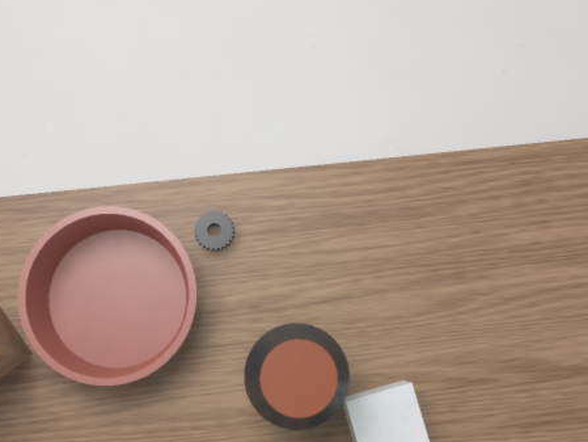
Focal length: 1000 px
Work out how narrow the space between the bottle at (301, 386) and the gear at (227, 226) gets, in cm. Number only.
5
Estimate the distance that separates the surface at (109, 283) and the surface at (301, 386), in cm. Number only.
14
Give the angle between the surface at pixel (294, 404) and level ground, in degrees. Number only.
0
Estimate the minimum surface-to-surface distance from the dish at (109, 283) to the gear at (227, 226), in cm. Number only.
1
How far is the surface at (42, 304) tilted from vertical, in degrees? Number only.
8
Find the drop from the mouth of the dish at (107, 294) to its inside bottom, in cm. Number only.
3
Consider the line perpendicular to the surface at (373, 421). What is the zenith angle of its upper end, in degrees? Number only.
0
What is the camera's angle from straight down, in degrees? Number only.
7
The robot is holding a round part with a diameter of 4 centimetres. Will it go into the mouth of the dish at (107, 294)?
Yes
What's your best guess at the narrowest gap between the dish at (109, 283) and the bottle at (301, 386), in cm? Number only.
3
